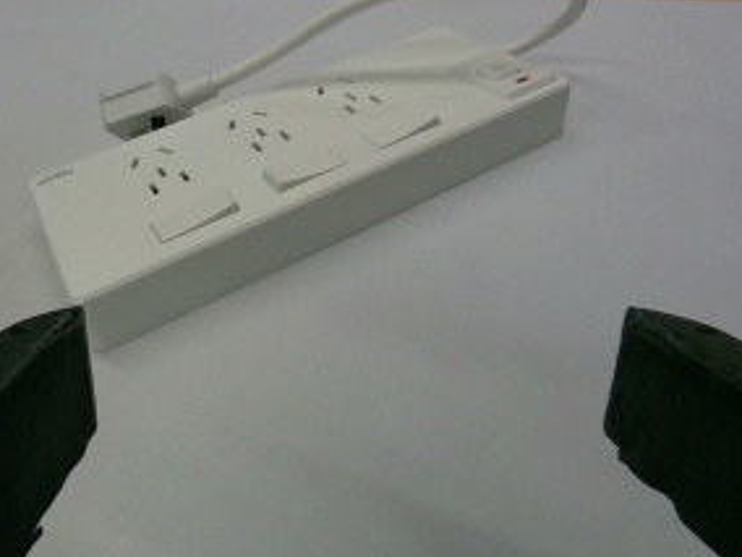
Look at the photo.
If the robot collected items in top-down order as shown in the photo, which of the plug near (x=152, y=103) or the power strip would be collected later?

The power strip

Cutting away the image from the top down, is the plug gone before the power strip?

Yes

If the robot grabbed at the view's centre and missed the plug, which way should the next attempt move, left or right?

Left

